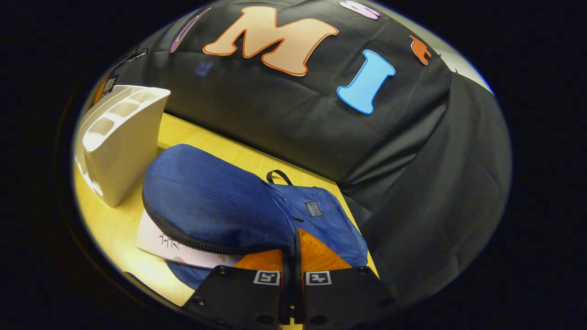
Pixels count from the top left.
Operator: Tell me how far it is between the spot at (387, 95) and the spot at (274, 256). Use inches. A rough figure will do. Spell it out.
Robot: twenty-five inches
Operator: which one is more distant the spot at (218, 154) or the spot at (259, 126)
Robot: the spot at (259, 126)
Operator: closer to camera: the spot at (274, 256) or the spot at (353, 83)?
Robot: the spot at (274, 256)
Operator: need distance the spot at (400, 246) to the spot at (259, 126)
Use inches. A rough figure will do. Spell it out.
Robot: thirty-seven inches
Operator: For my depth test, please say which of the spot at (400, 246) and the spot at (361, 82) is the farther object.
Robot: the spot at (400, 246)
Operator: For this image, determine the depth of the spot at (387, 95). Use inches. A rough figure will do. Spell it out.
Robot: sixteen inches
